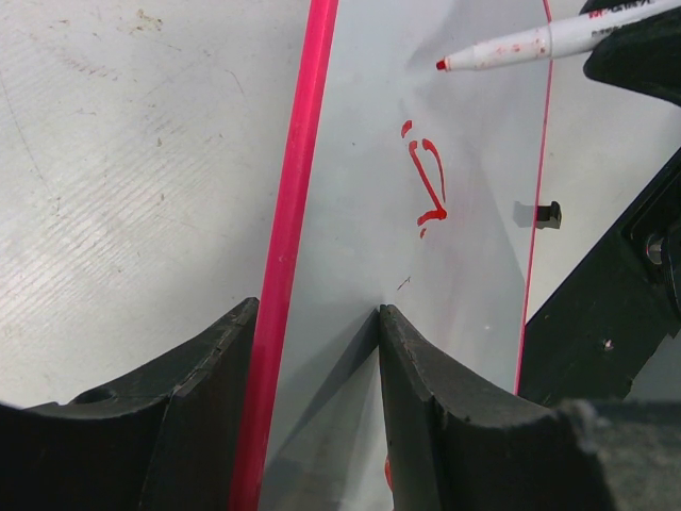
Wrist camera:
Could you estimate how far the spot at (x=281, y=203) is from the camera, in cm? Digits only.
11.9

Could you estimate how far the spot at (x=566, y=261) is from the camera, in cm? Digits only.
40.9

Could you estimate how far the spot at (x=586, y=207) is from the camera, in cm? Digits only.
41.6

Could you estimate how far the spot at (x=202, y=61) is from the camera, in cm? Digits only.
29.1

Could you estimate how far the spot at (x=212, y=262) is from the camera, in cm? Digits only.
29.4

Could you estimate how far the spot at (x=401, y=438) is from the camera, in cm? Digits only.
10.1

